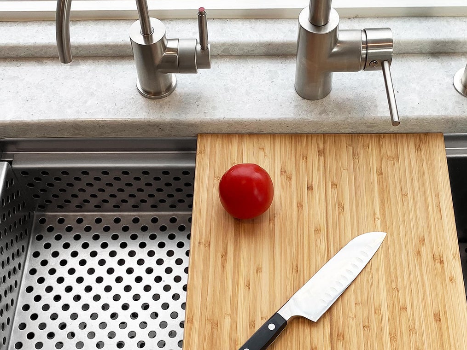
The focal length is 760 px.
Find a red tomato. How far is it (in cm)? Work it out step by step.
Location: (245, 190)
Opposite edges: (243, 164), (248, 218)
Apparent span = sqrt((248 - 243)^2 + (218 - 164)^2) = 54 px
Real span: about 5.9 cm
Distance = focal length * real span / apparent span = 760 * 5.9 / 54 = 83.0 cm
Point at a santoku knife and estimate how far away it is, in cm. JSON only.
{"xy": [301, 307], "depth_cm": 79.5}
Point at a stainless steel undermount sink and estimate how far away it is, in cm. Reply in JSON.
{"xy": [120, 339], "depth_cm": 91.4}
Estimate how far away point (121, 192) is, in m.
0.96
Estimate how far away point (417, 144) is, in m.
0.91
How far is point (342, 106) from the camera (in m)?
0.91
